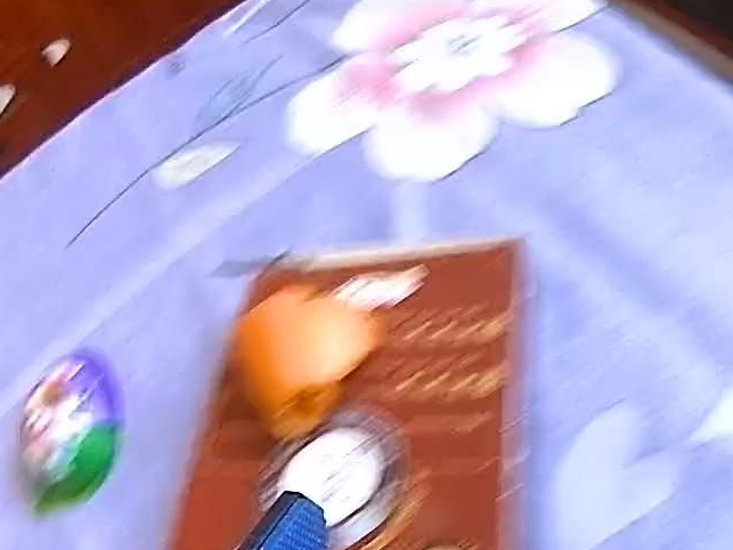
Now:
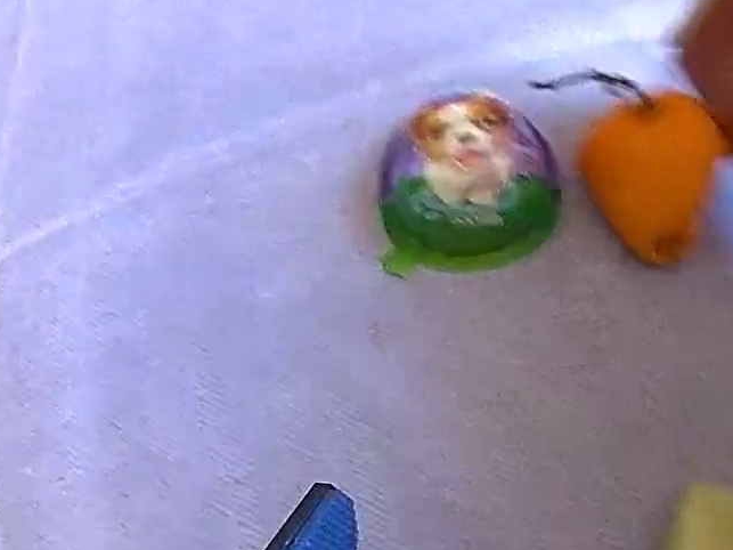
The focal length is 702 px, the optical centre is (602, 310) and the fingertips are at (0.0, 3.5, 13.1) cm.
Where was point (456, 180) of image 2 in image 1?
[37, 453]
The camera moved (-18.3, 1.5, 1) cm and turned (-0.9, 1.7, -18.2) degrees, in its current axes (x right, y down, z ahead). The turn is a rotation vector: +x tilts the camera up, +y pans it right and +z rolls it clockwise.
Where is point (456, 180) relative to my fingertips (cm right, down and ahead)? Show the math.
In image 1: (37, 453)
Lens distortion: too large to triangulate
Depth ≈ 17.7 cm
Right of the camera ≈ -3.8 cm
Down from the camera ≈ -3.4 cm
Offset = (right, down, depth) − fingertips = (-3.8, -3.4, 17.7) − (0.0, 3.5, 13.1) = (-3.8, -6.9, 4.6) cm
Between the fingers? no
